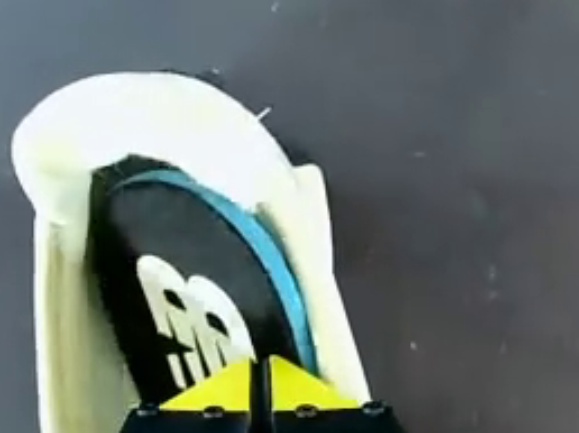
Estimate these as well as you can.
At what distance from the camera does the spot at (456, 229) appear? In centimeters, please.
19.6cm
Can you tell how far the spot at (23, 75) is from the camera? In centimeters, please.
19.7cm
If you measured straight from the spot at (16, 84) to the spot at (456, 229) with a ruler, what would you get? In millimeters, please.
215mm
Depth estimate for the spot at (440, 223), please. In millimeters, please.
196mm
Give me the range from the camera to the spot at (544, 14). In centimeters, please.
21.1cm
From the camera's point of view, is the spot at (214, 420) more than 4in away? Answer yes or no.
no
